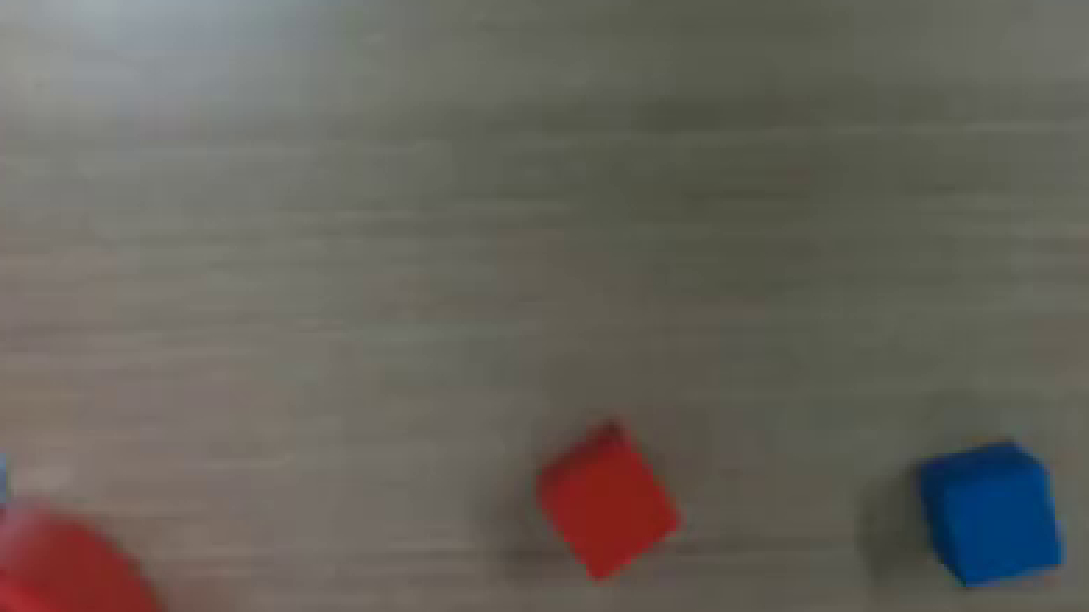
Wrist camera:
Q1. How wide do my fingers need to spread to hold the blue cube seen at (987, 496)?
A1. 30 millimeters.

